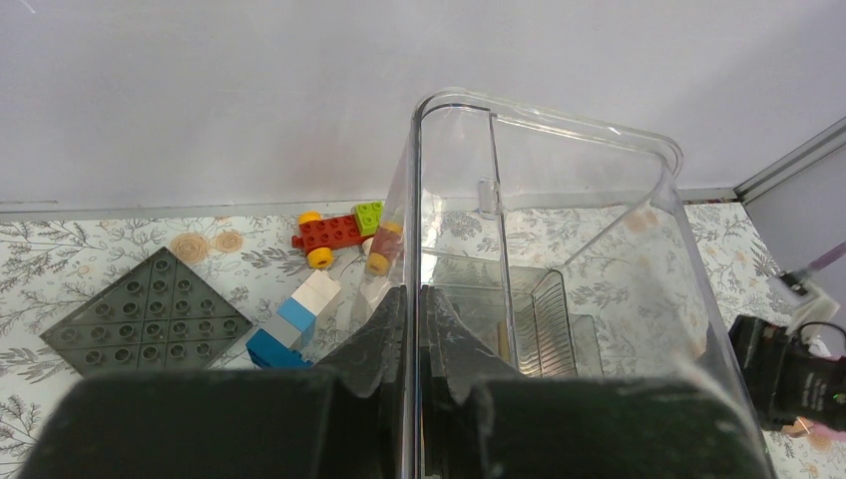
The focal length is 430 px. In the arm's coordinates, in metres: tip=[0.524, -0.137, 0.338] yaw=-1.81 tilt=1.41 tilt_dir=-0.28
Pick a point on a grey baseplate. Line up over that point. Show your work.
Grey baseplate: pixel (150, 314)
Spot straight below the gripper: (336, 424)
Offset right in the image ≈ -0.191 m
Offset up in the image ≈ 0.090 m
Image right, in the arm's axes = (cos(yaw), sin(yaw)) = (cos(-1.81), sin(-1.81)) = (-0.237, -0.972)
Image up, in the arm's axes = (-sin(yaw), cos(yaw)) = (0.972, -0.237)
Move = offset right × image right + offset up × image up = -0.191 × (-0.237, -0.972) + 0.090 × (0.972, -0.237) = (0.133, 0.164) m
Target = tip + move = (0.524, -0.137) + (0.133, 0.164) = (0.657, 0.027) m
Distance to move = √(0.133² + 0.164²) = 0.211 m
Already lined up (within 0.02 m)? 0.211 ≥ 0.02, so no
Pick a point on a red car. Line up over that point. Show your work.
Red car: pixel (334, 232)
Spot straight below the gripper: (336, 424)
Offset right in the image ≈ -0.027 m
Offset up in the image ≈ 0.197 m
Image right, in the arm's axes = (cos(yaw), sin(yaw)) = (cos(-1.81), sin(-1.81)) = (-0.237, -0.972)
Image up, in the arm's axes = (-sin(yaw), cos(yaw)) = (0.972, -0.237)
Move = offset right × image right + offset up × image up = -0.027 × (-0.237, -0.972) + 0.197 × (0.972, -0.237) = (0.198, -0.020) m
Target = tip + move = (0.524, -0.137) + (0.198, -0.020) = (0.722, -0.157) m
Distance to move = √(0.198² + (-0.020)²) = 0.199 m
Already lined up (within 0.02 m)? 0.199 ≥ 0.02, so no
